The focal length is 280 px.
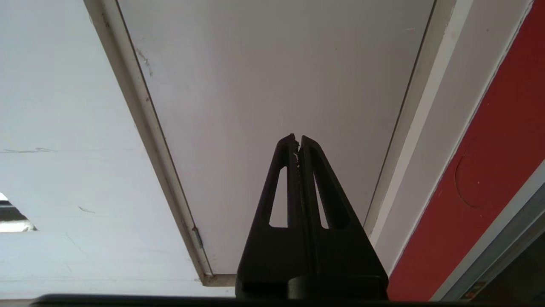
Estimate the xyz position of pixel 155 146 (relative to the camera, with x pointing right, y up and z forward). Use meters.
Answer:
(-0.267, 0.023, 0.629)

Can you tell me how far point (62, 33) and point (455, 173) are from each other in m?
0.781

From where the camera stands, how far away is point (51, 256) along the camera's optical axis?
89.2 centimetres

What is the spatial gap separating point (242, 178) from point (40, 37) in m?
0.465

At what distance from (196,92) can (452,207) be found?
0.595m

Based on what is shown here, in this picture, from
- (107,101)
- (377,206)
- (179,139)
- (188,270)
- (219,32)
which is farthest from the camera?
(188,270)

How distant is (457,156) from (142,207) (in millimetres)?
762

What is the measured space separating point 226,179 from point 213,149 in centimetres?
10.2

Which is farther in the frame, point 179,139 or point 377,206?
point 377,206

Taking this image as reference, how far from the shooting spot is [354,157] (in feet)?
2.184

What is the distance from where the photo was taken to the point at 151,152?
2.042ft

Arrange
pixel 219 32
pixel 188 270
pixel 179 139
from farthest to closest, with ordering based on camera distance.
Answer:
pixel 188 270
pixel 179 139
pixel 219 32

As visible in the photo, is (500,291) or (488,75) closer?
(488,75)

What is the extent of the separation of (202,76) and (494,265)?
68.6 centimetres

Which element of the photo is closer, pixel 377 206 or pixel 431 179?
pixel 431 179

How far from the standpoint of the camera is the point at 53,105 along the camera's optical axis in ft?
1.745

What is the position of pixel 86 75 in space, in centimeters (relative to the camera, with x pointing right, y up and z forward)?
(-33.3, 14.4, 49.3)

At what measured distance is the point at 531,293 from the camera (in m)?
0.654

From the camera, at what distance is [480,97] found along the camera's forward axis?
51.2 cm

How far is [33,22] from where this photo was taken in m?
0.436

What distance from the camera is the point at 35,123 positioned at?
556 millimetres

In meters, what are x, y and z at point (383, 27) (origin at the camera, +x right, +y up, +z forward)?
(0.188, 0.219, 0.470)

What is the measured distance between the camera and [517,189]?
0.440 meters
